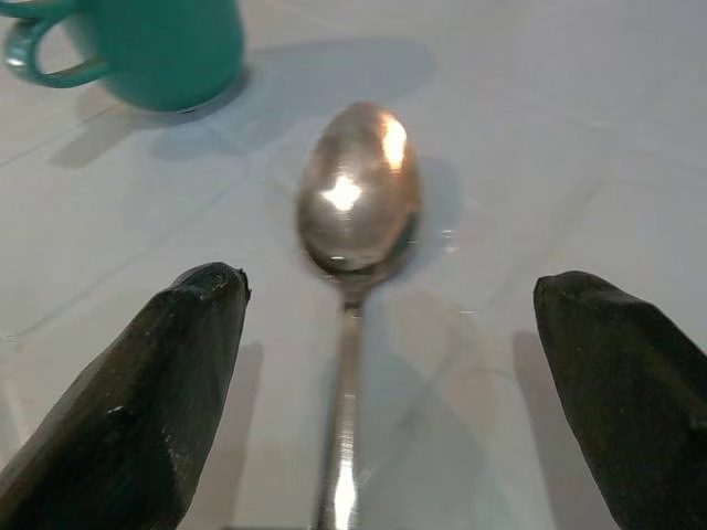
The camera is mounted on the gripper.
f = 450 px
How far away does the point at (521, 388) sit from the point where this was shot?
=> 10.7 cm
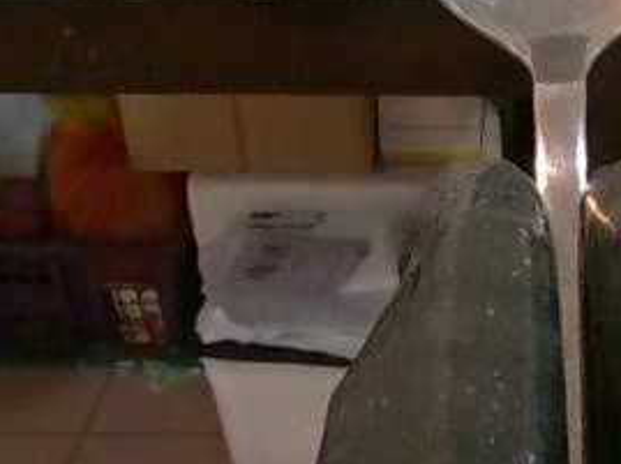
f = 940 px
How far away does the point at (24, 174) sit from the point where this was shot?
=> 138.0 cm
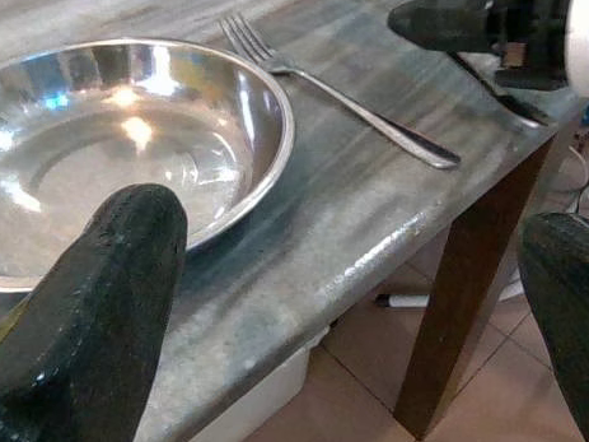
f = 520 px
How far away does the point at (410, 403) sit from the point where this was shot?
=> 81.5 cm
